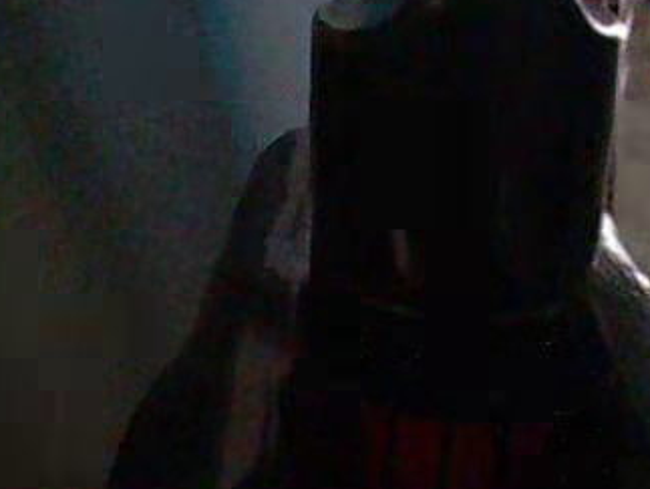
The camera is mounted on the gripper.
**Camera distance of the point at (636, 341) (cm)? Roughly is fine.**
roughly 6 cm

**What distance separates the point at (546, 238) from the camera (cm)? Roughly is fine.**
roughly 6 cm

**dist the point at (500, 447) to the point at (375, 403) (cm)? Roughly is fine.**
roughly 1 cm

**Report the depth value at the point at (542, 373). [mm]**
roughly 65 mm

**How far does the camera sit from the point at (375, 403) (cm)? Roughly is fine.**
roughly 7 cm

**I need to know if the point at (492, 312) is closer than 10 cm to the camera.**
yes

